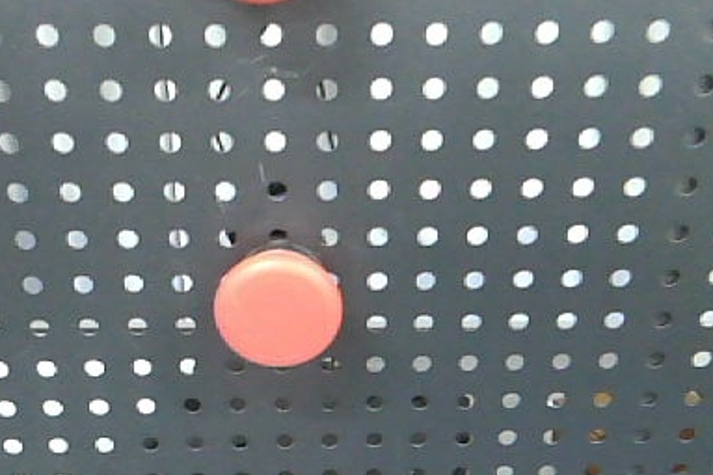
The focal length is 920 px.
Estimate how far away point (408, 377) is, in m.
0.313
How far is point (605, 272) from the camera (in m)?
0.296
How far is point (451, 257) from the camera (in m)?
0.293
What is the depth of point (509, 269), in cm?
29.4
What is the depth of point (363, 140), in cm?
27.5
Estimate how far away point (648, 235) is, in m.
0.292
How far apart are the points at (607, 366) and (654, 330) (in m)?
0.019
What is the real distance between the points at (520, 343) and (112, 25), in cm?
16.2
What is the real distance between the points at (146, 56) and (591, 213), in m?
0.143
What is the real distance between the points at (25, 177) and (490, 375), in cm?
16.3
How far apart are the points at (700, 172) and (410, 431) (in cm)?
12.8
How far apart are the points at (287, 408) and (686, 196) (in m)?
0.148
